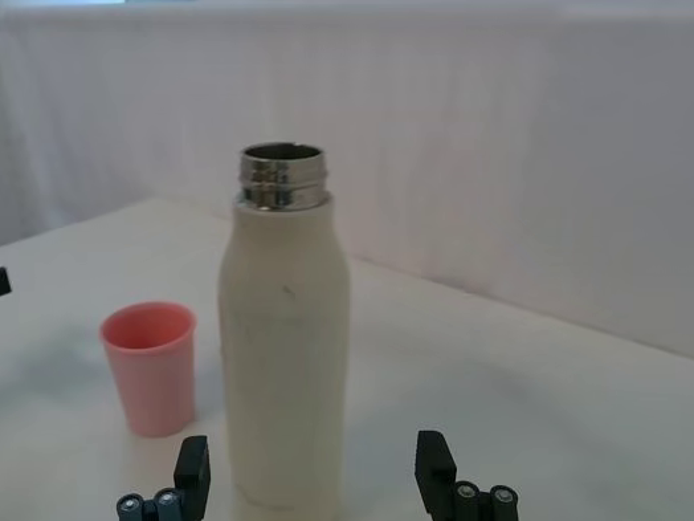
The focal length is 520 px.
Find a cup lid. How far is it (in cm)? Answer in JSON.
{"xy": [150, 366], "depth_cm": 34.9}
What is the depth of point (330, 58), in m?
0.579
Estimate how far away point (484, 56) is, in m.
0.481
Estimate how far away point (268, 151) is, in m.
0.251
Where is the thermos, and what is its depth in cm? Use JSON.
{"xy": [284, 366], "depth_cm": 25.1}
